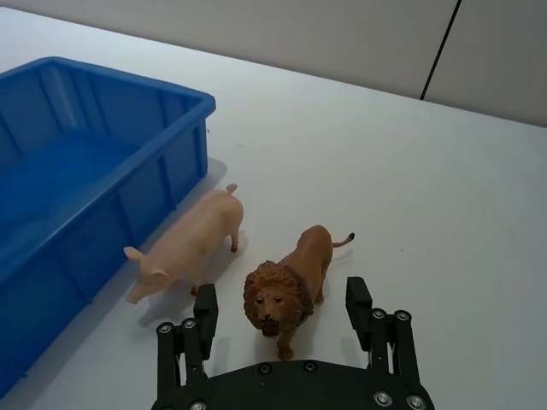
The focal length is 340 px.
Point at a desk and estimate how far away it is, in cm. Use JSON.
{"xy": [385, 145], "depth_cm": 37.6}
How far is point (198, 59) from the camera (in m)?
0.511
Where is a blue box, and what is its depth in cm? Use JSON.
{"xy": [184, 157], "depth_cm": 26.7}
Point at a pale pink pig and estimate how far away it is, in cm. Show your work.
Position in the image: (192, 243)
Edge pixels: (131, 289), (243, 214)
Size in pixels = sqrt((243 - 131)**2 + (289 - 214)**2) = 135 px
True size ~ 8.4 cm
Distance = focal length * true size / size in pixels = 340 * 8.4 / 135 = 21.2 cm
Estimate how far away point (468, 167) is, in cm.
35.5
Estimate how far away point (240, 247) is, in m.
0.259
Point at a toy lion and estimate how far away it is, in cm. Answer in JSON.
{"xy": [295, 277], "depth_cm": 17.1}
